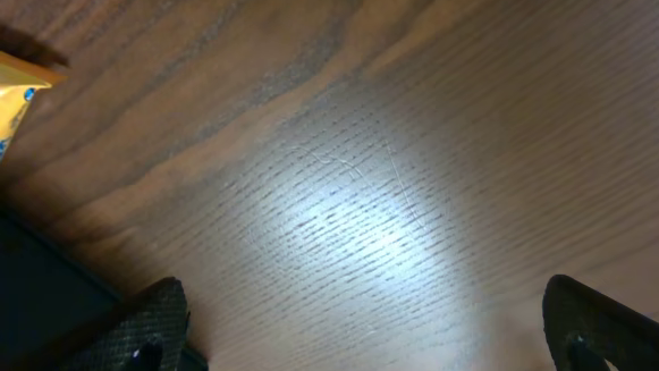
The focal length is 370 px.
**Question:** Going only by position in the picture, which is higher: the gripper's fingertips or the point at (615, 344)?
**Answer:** the gripper's fingertips

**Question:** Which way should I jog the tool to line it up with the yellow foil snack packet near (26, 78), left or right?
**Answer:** left

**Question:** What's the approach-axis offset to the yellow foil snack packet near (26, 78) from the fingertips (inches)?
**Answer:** 2.7

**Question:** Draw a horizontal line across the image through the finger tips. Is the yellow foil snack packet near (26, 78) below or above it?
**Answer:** above

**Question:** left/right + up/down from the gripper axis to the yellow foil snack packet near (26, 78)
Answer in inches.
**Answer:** left: 5.0, then up: 1.8

